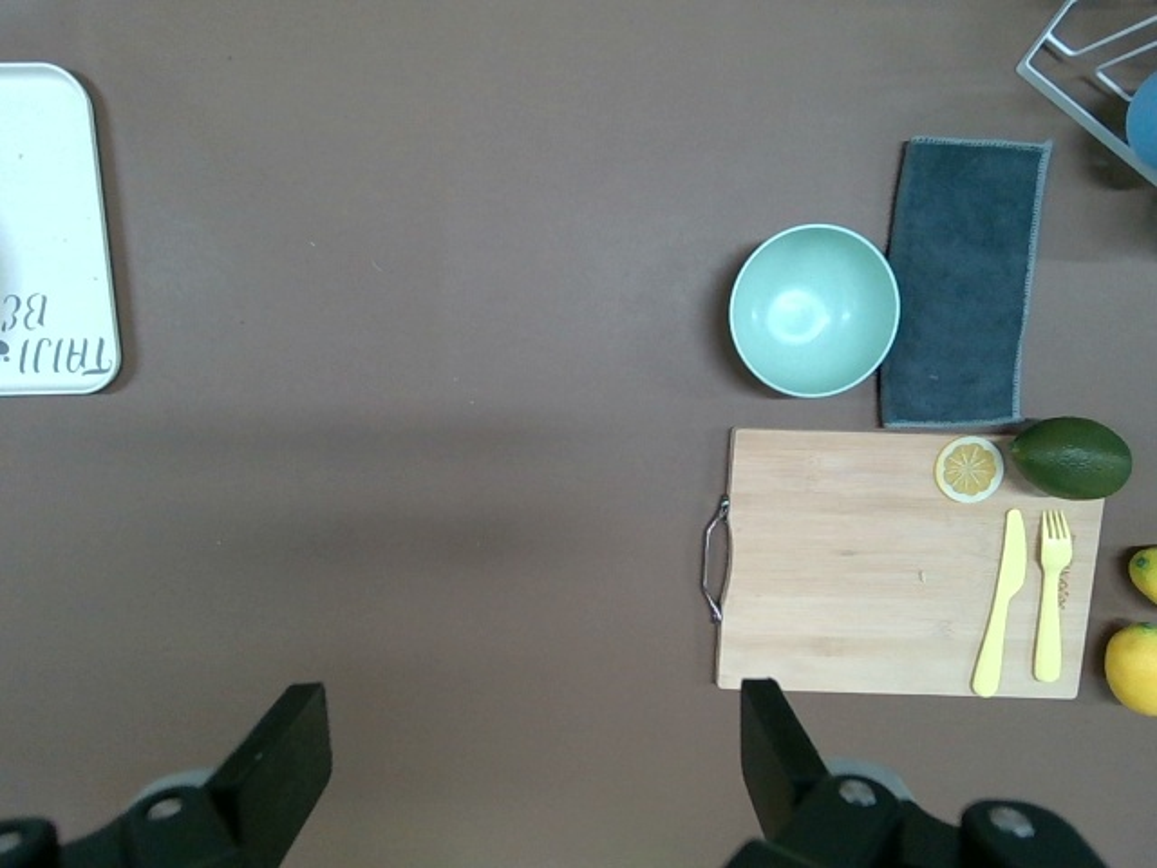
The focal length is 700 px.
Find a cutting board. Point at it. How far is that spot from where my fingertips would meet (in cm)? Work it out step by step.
Where the fingertips would meet: at (536, 691), depth ~ 16.4 cm
Cutting board: at (861, 577), depth ~ 61.2 cm
Ahead = object depth - fingertip depth = 61.2 - 16.4 = 44.8 cm
Right of the fingertips ~ 25.6 cm
Down from the fingertips ~ 6.4 cm
Total distance = sqrt(ahead**2 + right**2 + down**2) = sqrt(44.8**2 + 25.6**2 + 6.4**2) = 52.0 cm
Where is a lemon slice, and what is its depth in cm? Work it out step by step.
Position in the image: (969, 465)
Opposite edges: (935, 469), (1002, 469)
Apparent size = 1002 - 935 = 67 px
True size ~ 5.8 cm
Depth = focal length * true size / apparent size = 700 * 5.8 / 67 = 60.6 cm
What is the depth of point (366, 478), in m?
0.61
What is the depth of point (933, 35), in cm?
55.8
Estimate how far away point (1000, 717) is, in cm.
63.6
